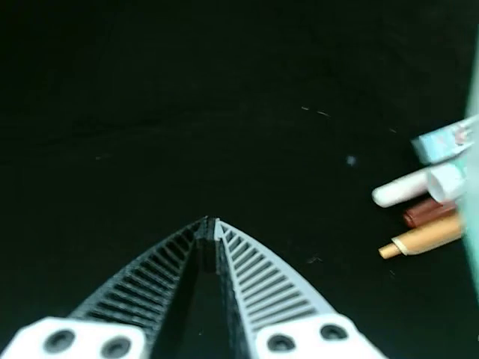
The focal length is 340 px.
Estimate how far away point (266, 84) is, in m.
0.243
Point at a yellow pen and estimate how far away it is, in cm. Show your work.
Pixel: (423, 235)
Edges: (381, 255), (460, 224)
Size in the image = √((460 − 381)² + (255 − 224)²) = 85 px
Physical size ≈ 4.9 cm
Depth = focal length × physical size / size in the image = 340 × 4.9 / 85 = 19.6 cm
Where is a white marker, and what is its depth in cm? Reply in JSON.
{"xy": [408, 188], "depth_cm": 20.9}
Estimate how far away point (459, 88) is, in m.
0.213
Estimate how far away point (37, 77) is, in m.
0.293
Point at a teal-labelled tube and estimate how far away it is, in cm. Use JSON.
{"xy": [444, 140], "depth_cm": 20.7}
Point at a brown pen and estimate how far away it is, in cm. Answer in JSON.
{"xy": [429, 212], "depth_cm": 20.5}
